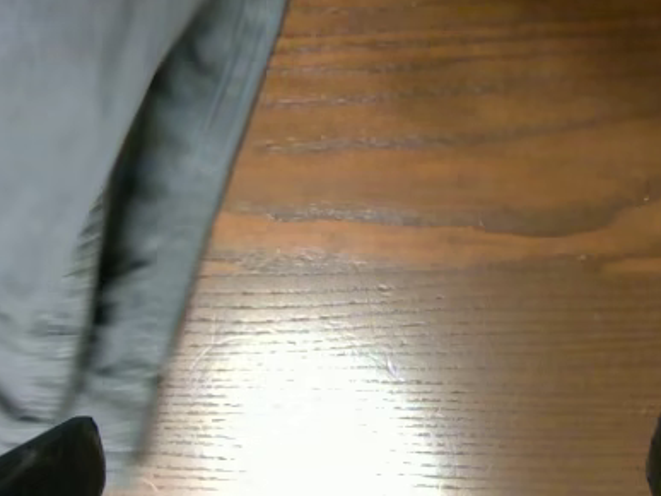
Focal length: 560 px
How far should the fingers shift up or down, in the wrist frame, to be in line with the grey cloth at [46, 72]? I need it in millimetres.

up: 47 mm

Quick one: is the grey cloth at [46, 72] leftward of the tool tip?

yes

